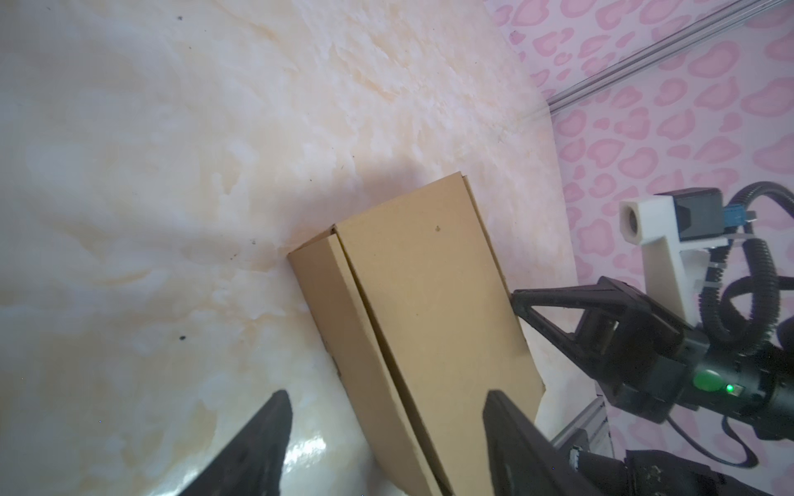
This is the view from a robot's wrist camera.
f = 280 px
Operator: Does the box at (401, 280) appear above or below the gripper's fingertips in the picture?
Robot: above
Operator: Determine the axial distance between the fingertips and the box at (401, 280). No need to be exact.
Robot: about 7 cm
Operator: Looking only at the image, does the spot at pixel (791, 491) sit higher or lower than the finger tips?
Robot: lower
